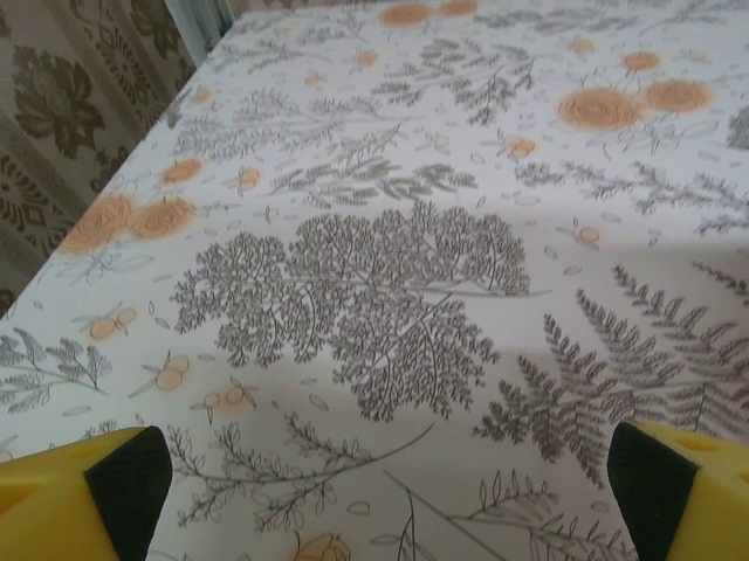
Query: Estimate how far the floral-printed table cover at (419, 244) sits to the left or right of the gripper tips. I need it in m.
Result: I'd say 0.016 m right.
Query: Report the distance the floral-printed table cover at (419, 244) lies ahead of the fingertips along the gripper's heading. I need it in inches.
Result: Approximately 4.8 in.
